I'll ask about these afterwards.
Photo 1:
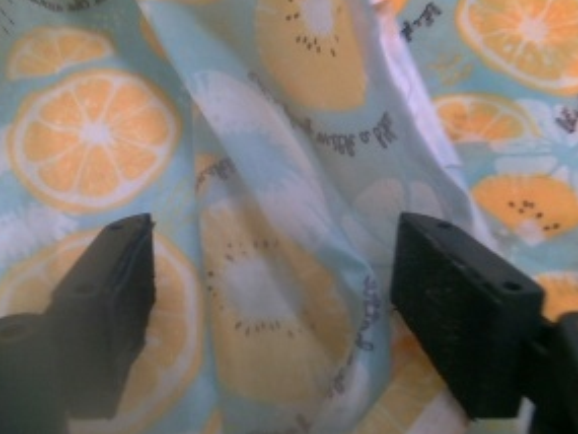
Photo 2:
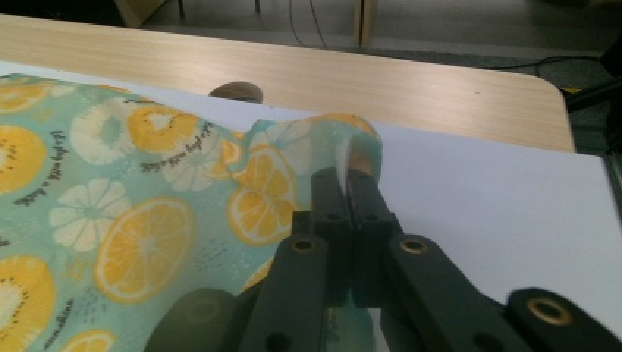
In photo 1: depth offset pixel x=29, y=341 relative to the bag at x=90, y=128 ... -7.7 centimetres
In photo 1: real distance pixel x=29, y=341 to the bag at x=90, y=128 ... 9.4 centimetres
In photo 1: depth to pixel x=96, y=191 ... 12.5 centimetres
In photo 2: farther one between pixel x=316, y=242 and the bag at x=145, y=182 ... The bag at x=145, y=182
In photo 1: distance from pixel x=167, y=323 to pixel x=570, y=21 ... 16.3 centimetres
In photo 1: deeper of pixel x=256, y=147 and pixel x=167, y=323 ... Pixel x=256, y=147
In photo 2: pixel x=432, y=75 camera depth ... 26.0 centimetres
